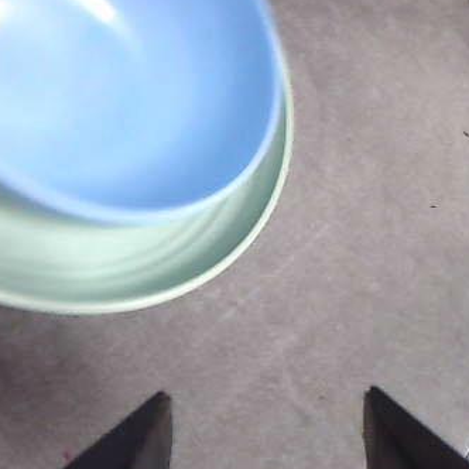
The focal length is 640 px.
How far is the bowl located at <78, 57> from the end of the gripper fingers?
approx. 21.1 cm
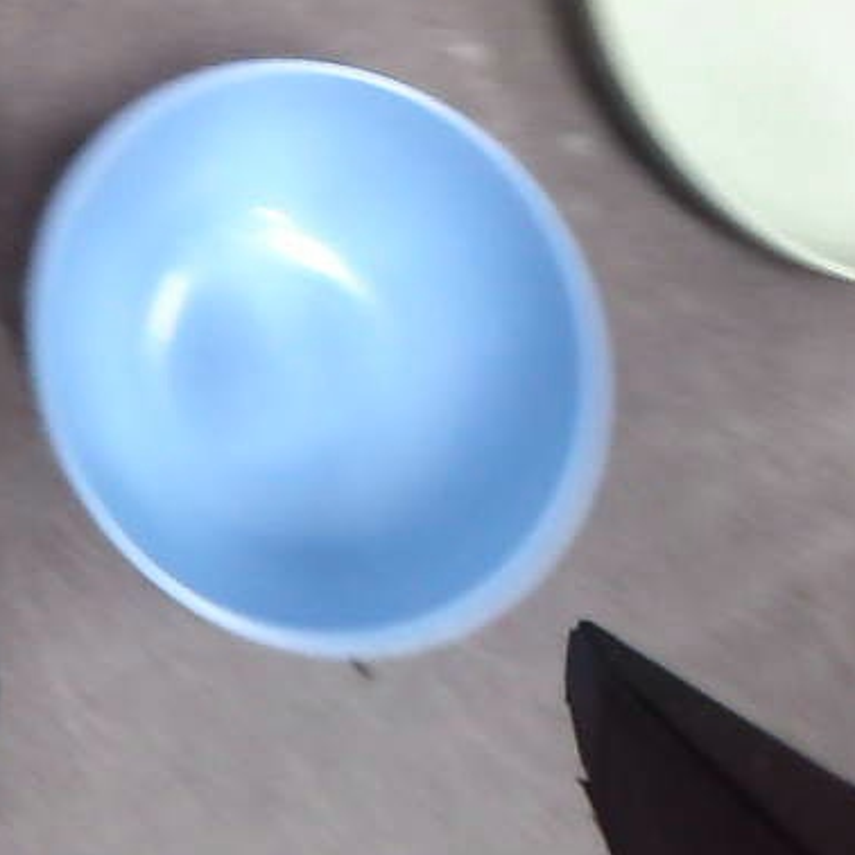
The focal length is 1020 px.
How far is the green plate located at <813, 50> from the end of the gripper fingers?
approx. 33.0 cm
